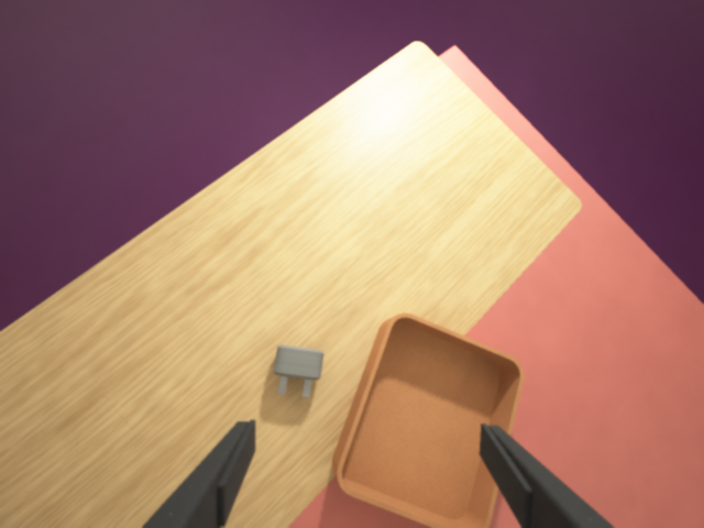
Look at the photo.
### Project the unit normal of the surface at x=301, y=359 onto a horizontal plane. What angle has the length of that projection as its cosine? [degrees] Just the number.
90

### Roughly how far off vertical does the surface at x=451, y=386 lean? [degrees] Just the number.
90

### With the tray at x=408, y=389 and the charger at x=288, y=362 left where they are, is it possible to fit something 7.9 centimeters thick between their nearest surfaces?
No.

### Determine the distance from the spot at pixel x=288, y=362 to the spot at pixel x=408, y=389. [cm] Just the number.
12.2

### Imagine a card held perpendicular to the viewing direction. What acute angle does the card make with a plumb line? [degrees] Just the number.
73

